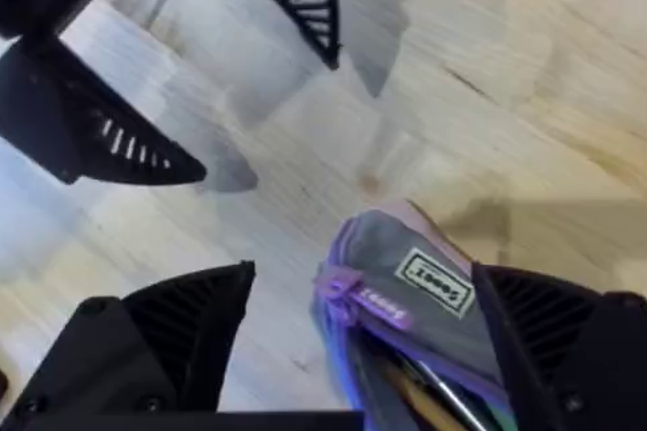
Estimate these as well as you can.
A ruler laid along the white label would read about 1.5 in.
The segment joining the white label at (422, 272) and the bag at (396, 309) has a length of 1.2 in.
